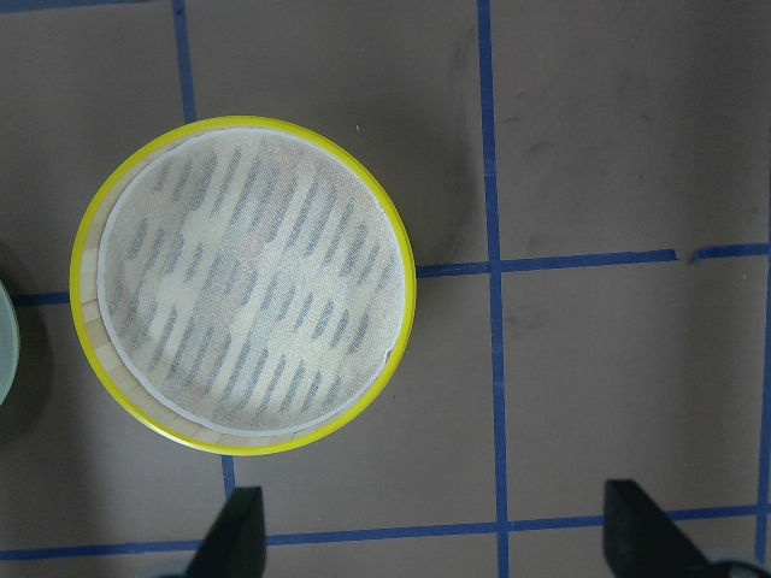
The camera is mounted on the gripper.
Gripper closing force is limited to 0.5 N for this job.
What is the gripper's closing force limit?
0.5 N
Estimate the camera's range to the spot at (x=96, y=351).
38.0 centimetres
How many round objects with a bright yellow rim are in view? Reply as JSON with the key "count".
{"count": 1}
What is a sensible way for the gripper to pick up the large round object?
Pinch it by its rim
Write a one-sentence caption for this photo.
A round, yellow-rimmed object with a grey-dashed lining sits on a dark surface marked with a blue grid.
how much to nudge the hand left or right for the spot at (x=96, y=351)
21.2 centimetres to the left
